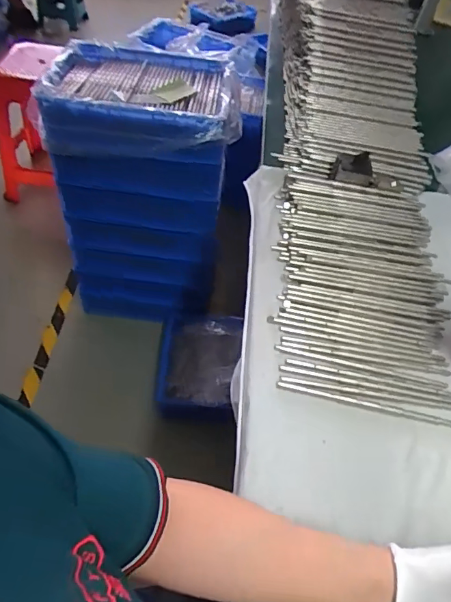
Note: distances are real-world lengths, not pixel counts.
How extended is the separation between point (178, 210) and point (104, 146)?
0.238m

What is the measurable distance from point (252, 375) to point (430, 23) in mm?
1503

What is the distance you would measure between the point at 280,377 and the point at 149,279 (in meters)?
0.839

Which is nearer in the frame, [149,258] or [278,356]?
[278,356]

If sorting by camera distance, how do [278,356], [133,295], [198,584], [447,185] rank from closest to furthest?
[198,584], [278,356], [447,185], [133,295]

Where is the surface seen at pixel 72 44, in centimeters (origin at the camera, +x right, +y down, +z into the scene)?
(-37.1, -62.0, 109.6)

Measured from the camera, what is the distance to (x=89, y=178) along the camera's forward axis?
1075mm

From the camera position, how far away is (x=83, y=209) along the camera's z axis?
1150 millimetres

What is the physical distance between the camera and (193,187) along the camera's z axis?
3.533 ft

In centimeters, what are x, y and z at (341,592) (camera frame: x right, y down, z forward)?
(9.3, 23.5, 36.5)

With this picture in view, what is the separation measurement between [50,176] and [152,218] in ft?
2.355

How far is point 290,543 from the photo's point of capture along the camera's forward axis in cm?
38.1

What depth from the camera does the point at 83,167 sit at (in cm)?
104.2

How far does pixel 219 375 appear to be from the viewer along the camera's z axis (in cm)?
127.4

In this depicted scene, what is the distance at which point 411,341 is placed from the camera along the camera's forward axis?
0.595 m

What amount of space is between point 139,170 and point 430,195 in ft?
2.054

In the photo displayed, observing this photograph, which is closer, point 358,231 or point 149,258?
point 358,231

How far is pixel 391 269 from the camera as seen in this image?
665mm

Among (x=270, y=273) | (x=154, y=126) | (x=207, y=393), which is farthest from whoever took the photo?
(x=207, y=393)

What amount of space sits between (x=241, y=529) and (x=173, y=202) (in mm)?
872

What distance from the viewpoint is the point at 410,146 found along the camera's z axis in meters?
0.832

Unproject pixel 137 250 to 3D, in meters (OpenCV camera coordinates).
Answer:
(-0.243, -0.139, 1.252)

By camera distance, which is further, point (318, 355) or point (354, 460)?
point (318, 355)
